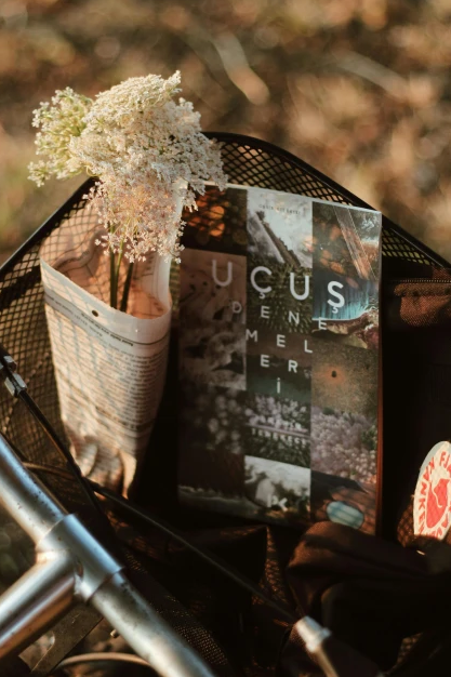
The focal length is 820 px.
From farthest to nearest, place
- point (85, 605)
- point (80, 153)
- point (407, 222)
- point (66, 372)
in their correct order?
point (407, 222)
point (66, 372)
point (80, 153)
point (85, 605)

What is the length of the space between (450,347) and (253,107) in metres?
1.31

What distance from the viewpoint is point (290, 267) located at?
2.23 feet

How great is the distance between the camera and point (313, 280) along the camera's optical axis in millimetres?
674

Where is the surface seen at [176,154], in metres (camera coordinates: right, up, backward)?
(-0.04, 0.14, -0.63)

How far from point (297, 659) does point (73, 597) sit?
0.18 metres

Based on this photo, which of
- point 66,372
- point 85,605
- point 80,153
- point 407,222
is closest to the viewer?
point 85,605

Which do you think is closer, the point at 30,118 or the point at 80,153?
the point at 80,153

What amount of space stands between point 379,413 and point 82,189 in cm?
32

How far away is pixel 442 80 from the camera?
1.86 m

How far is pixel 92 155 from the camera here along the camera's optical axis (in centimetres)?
62

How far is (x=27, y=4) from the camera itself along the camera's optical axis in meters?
1.99

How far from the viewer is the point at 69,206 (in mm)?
730

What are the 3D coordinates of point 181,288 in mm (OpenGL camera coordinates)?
(-40, 45, -738)

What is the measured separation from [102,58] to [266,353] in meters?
1.41

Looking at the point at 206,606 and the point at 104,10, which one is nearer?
the point at 206,606

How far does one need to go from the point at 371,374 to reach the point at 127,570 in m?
0.26

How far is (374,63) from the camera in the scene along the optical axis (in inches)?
74.8

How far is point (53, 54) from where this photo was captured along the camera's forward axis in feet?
6.33

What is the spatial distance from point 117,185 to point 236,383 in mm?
220

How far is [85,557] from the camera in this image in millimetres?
492

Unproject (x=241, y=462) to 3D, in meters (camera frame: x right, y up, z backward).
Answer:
(0.01, -0.11, -0.75)
